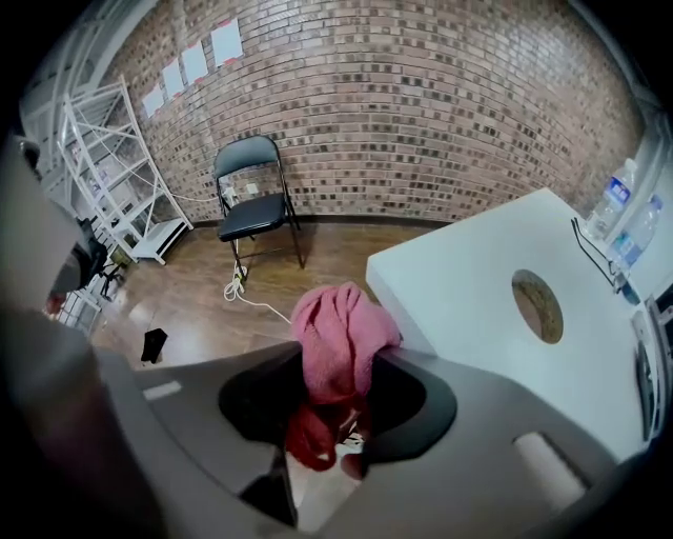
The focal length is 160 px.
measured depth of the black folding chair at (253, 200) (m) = 0.958
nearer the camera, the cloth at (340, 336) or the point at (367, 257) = cloth at (340, 336)
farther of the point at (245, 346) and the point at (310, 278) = point at (310, 278)
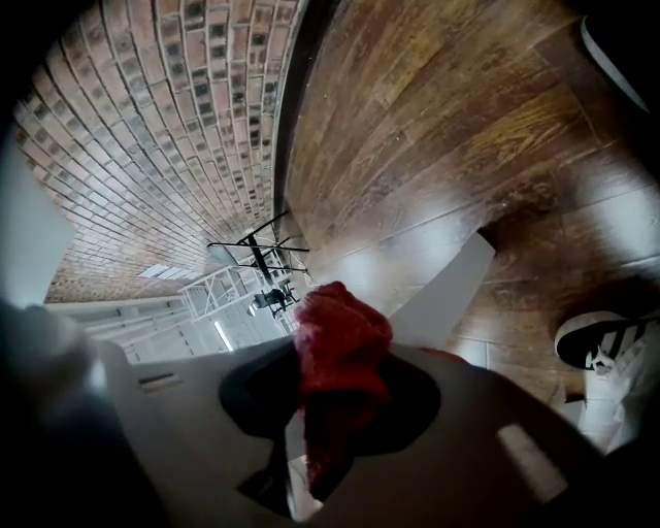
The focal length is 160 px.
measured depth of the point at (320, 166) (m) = 0.603
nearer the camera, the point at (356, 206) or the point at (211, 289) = point at (356, 206)
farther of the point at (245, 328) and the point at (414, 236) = point at (245, 328)
